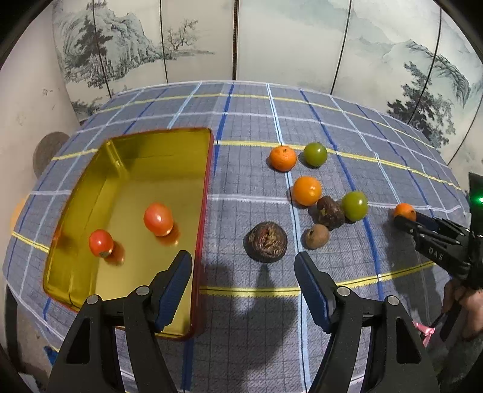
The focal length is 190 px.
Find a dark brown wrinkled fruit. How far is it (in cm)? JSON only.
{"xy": [265, 243], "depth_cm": 16.5}
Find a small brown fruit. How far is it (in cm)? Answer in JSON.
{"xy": [317, 236], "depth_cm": 17.3}
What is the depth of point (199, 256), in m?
0.132
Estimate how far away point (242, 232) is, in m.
0.197
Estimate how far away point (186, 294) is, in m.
0.155
